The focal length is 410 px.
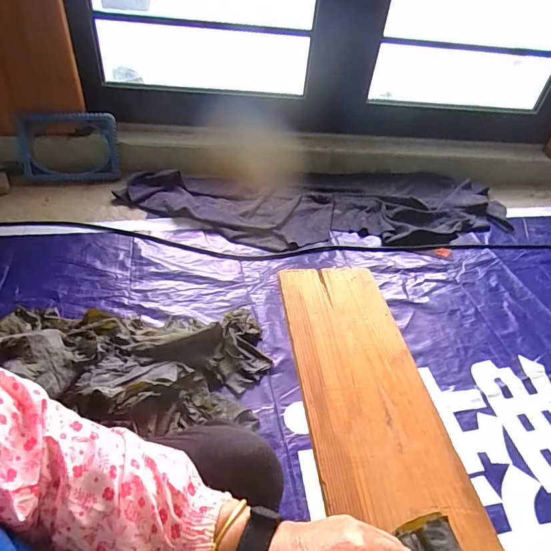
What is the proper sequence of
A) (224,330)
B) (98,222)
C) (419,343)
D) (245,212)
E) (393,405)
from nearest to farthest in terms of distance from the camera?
1. (393,405)
2. (224,330)
3. (419,343)
4. (98,222)
5. (245,212)

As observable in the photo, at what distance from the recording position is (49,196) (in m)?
1.412

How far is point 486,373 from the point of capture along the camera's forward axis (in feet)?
3.552

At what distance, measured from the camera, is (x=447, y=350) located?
112.8cm

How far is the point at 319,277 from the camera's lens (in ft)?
2.117

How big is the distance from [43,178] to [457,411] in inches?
59.99

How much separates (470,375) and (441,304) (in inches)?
10.00

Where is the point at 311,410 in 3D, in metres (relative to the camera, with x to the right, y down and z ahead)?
(0.042, 0.155, 0.474)

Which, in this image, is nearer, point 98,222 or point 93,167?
point 98,222

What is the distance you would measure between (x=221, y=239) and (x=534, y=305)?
101.7cm

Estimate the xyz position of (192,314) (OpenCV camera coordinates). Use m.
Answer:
(-0.226, 0.106, 1.120)

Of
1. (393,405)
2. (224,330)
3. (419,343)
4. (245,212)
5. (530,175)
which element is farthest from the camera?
(530,175)

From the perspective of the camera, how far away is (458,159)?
5.742 ft

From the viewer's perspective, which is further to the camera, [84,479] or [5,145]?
[5,145]

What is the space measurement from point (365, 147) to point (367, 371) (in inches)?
55.40

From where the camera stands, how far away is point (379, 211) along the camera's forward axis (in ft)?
5.196

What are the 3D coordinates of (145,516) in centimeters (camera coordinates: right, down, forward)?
(-8.9, 16.5, 28.2)

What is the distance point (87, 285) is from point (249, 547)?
102.4 centimetres

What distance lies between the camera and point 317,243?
1.421m

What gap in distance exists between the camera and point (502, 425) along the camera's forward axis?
3.200 ft

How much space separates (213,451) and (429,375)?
32.20 inches

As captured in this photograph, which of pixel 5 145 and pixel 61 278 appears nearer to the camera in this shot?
pixel 61 278

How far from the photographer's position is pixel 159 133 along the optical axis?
155.6cm
